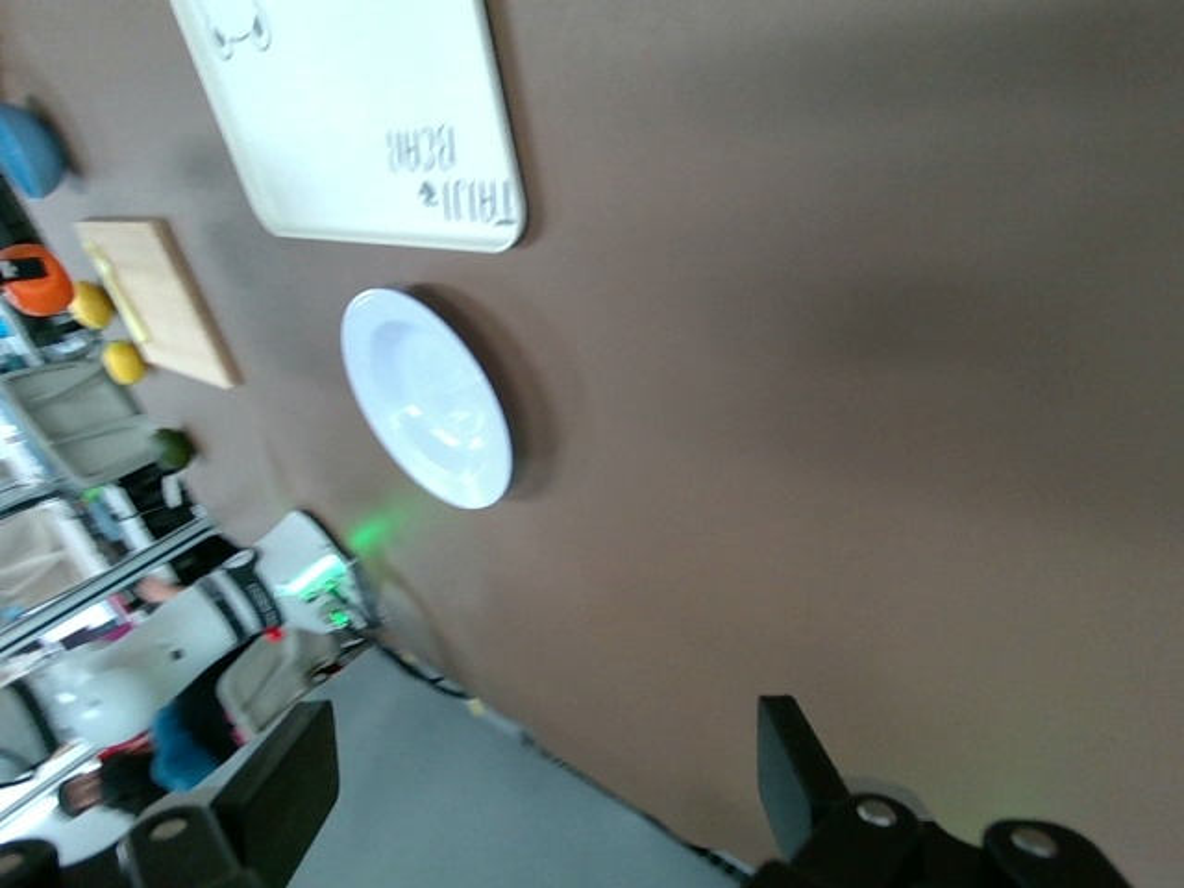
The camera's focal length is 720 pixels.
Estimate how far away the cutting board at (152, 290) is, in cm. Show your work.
Actual size ≈ 24.0 cm
Opposite edges: (118, 221), (196, 378)
Size in pixels = sqrt((196 - 118)^2 + (378 - 221)^2) = 175 px
Distance = focal length * actual size / size in pixels = 720 * 24.0 / 175 = 98.7 cm
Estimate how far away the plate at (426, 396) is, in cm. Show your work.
Actual size ≈ 21.4 cm
Opposite edges: (356, 298), (496, 498)
Size in pixels = sqrt((496 - 356)^2 + (498 - 298)^2) = 244 px
Distance = focal length * actual size / size in pixels = 720 * 21.4 / 244 = 63.1 cm
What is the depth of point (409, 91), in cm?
50.4
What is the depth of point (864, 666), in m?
0.497
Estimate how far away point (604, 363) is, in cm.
51.8
